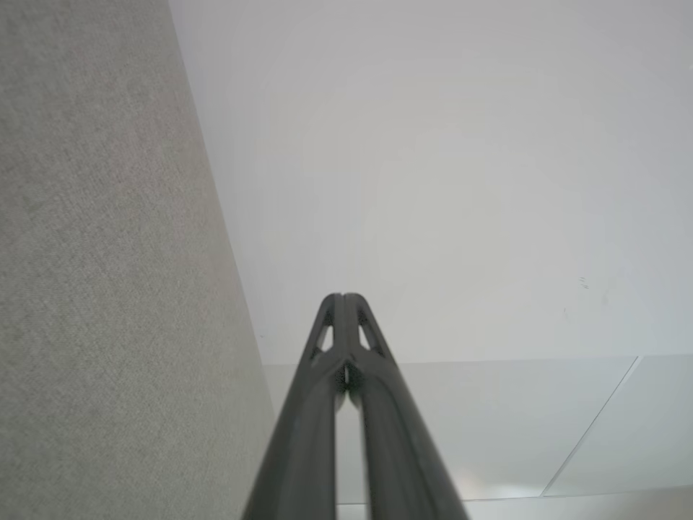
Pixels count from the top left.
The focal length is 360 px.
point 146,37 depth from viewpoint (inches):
10
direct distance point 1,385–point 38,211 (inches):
3
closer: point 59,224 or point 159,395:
point 59,224
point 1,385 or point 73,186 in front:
point 1,385
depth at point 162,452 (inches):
10
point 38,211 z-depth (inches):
6
